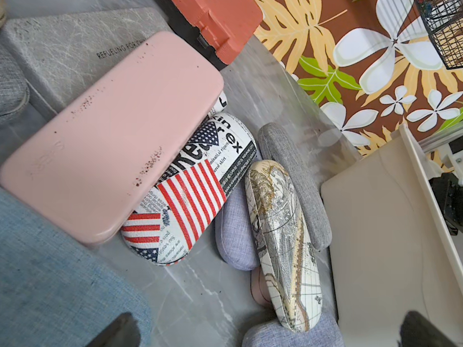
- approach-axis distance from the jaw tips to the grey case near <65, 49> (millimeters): 159
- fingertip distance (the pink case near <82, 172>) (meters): 0.144
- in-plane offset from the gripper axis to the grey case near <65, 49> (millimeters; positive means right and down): (-149, -69)
